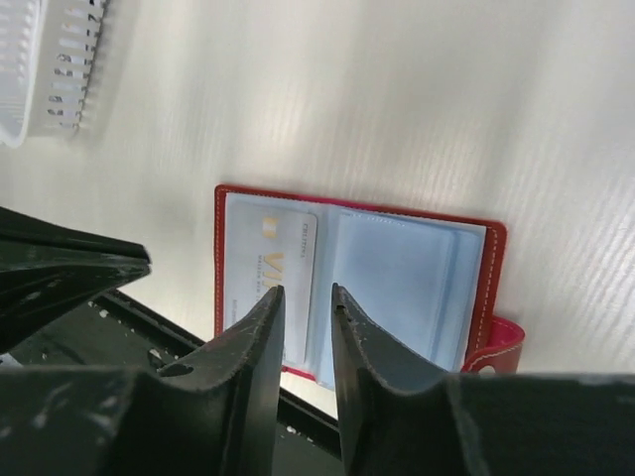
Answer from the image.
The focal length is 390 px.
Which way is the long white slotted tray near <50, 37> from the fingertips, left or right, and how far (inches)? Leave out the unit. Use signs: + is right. -6.2
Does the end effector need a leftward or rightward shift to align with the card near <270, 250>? left
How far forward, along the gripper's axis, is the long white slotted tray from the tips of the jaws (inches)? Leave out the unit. 6.5
